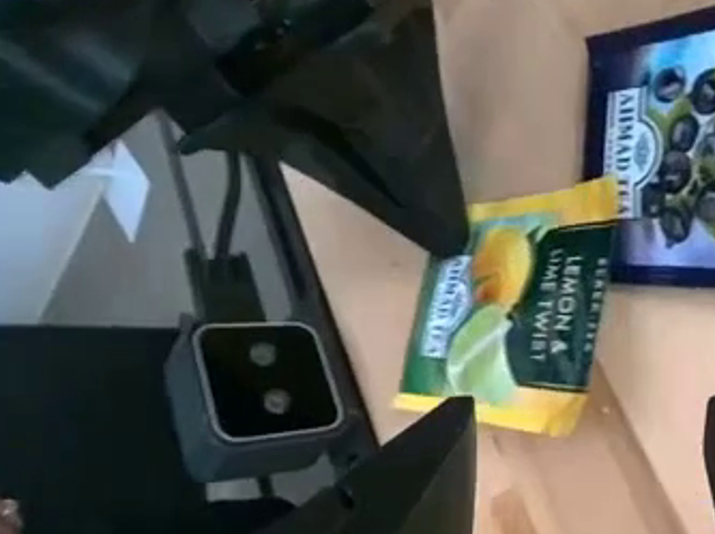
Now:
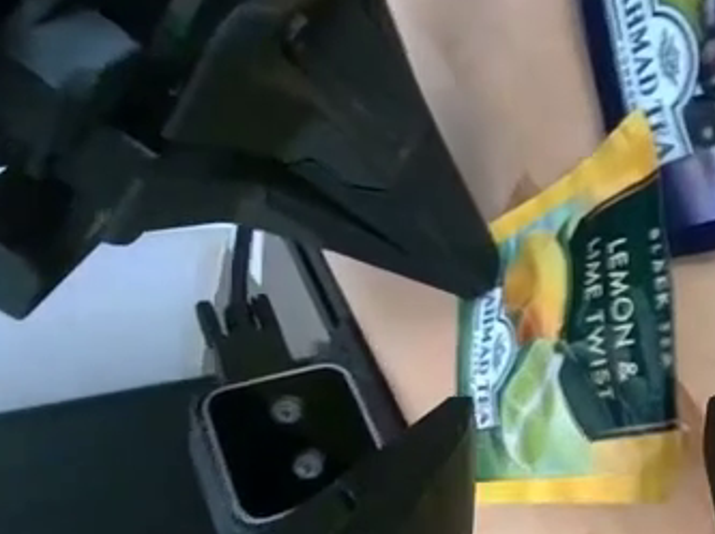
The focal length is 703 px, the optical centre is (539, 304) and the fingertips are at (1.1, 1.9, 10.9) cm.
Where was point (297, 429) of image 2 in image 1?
[269, 372]
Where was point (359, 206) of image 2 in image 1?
[383, 170]
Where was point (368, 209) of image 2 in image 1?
[389, 173]
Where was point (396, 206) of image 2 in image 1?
[412, 177]
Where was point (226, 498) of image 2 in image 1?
[206, 416]
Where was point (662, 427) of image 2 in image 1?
[574, 389]
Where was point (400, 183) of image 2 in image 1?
[418, 161]
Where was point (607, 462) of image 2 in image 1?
[526, 403]
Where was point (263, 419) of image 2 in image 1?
[242, 358]
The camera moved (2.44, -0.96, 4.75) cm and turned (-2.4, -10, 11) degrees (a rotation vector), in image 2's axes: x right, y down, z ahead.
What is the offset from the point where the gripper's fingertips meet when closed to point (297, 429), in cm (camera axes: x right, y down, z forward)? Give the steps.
In image 1: (269, 372)
Lens distortion: small
Corrected for the turn = (269, 372) rotated by (2.4, 10, -11) degrees = (416, 376)
Parallax in x = 416 - 297 = 119 px
Pixels from centre = 416 - 539 = -123 px
Depth = (focal length * move right - pixels from centre * move ahead) / parallax = (703 * 2.44 - (-123) * 4.75) / 119 = (1715.32 - (-584.25)) / 119 = 2299.57 / 119 = 19.3 cm
Right of the camera = (x - centre x) * depth / focal length = (297 - 539) * 19.3 / 703 = -6.6 cm
Down from the camera = (y - centre y) * depth / focal length = (429 - 304) * 19.3 / 703 = 3.4 cm
From the fingertips = (right, down, depth) - fingertips = (-6.6, 3.4, 19.3) - (1.1, 1.9, 10.9) = (-7.7, 1.5, 8.4) cm
Between the fingers? no
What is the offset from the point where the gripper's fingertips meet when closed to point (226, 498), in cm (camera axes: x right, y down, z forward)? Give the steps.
In image 1: (206, 416)
Lens distortion: small
Corrected for the turn = (206, 416) rotated by (2.4, 10, -11) degrees = (369, 426)
Parallax in x = 369 - 226 = 143 px
Pixels from centre = 369 - 539 = -170 px
Depth = (focal length * move right - pixels from centre * move ahead) / parallax = (703 * 2.44 - (-170) * 4.75) / 143 = (1715.32 - (-807.5)) / 143 = 2522.82 / 143 = 17.6 cm
Right of the camera = (x - centre x) * depth / focal length = (226 - 539) * 17.6 / 703 = -7.8 cm
Down from the camera = (y - centre y) * depth / focal length = (498 - 304) * 17.6 / 703 = 4.9 cm
From the fingertips = (right, down, depth) - fingertips = (-7.8, 4.9, 17.6) - (1.1, 1.9, 10.9) = (-8.9, 3.0, 6.7) cm
Between the fingers? no
